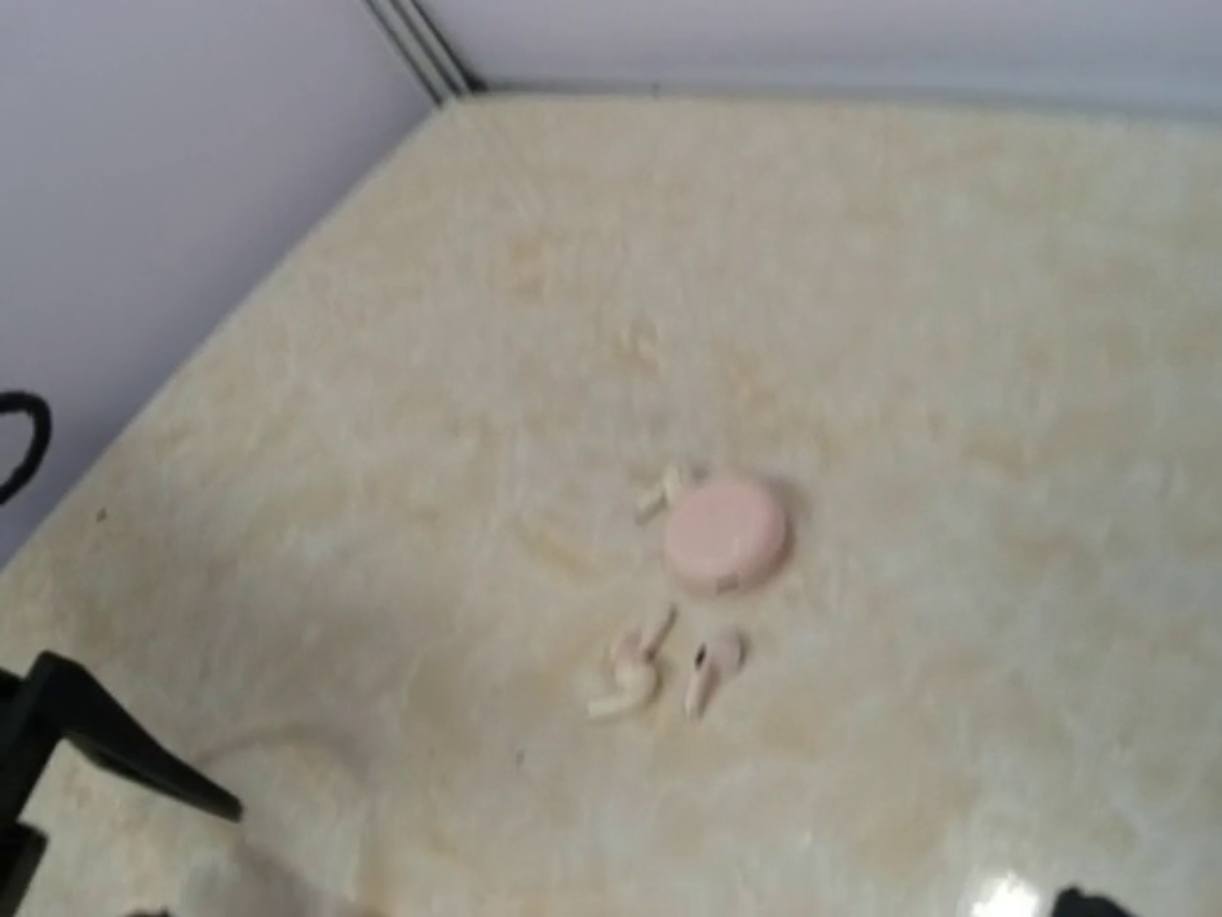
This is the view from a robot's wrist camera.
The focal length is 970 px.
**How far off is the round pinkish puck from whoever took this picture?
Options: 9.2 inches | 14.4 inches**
14.4 inches

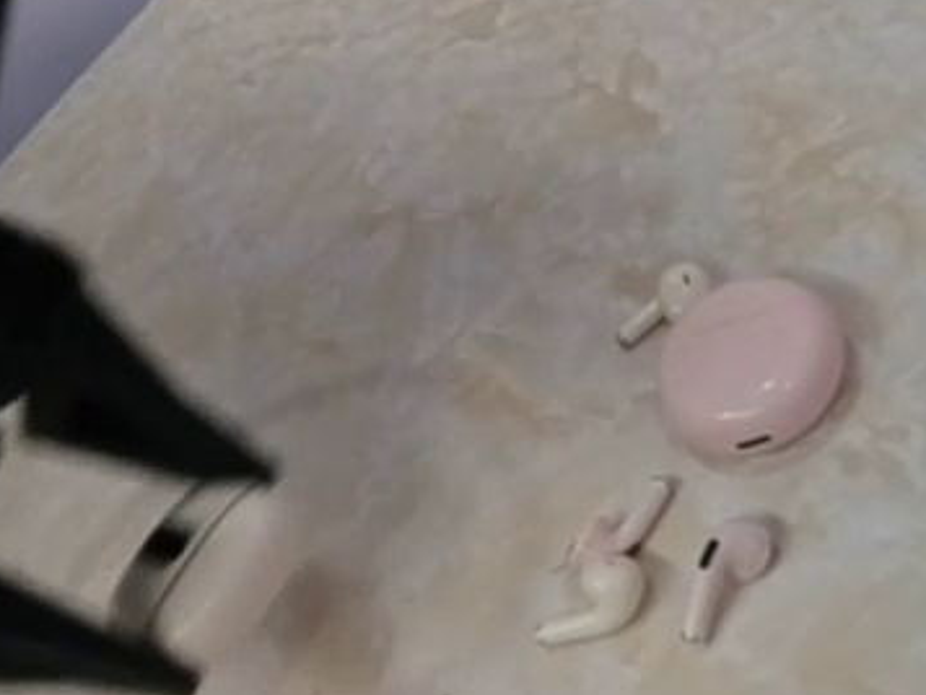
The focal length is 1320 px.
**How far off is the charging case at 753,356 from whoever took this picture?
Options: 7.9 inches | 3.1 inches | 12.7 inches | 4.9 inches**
12.7 inches

